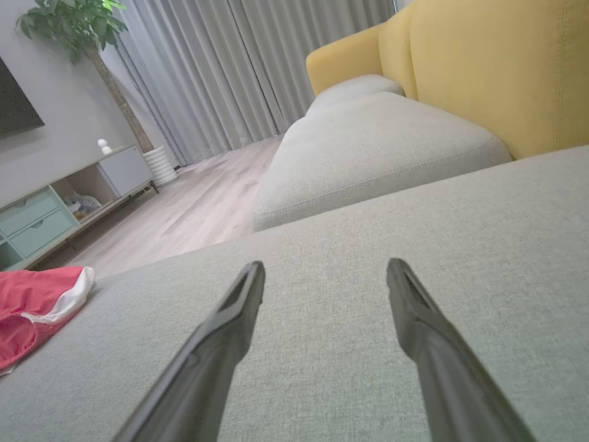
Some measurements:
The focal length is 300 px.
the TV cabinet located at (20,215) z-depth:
193.0 centimeters
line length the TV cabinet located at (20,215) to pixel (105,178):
74.1 centimeters
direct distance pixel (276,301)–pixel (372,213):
17.3 centimeters
